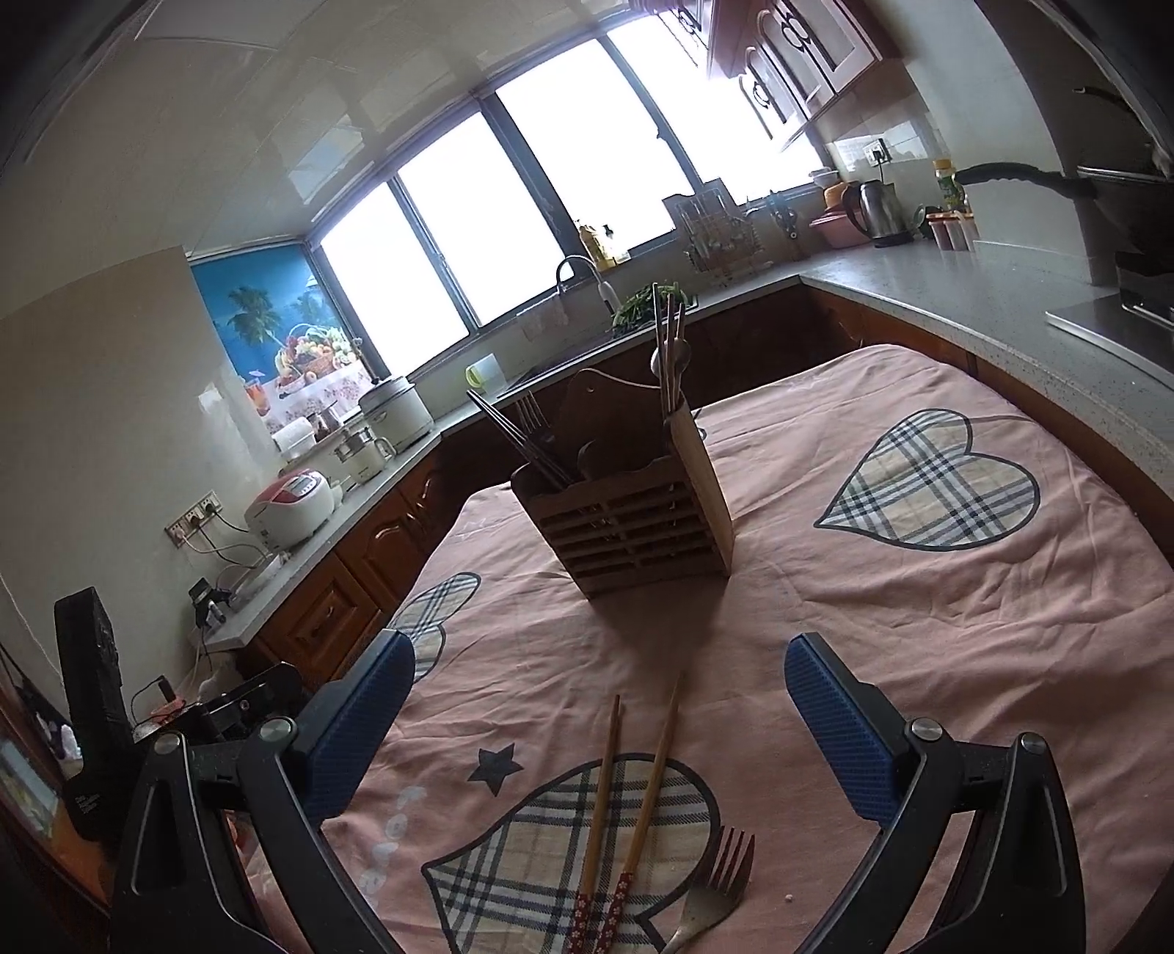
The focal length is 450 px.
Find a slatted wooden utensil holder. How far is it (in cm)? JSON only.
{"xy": [654, 518], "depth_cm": 34.3}
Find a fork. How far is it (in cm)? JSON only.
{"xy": [719, 882], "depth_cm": 15.5}
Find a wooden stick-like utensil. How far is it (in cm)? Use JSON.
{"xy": [670, 720], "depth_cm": 25.3}
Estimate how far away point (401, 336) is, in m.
2.280
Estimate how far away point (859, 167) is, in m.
1.192
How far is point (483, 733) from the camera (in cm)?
31.4
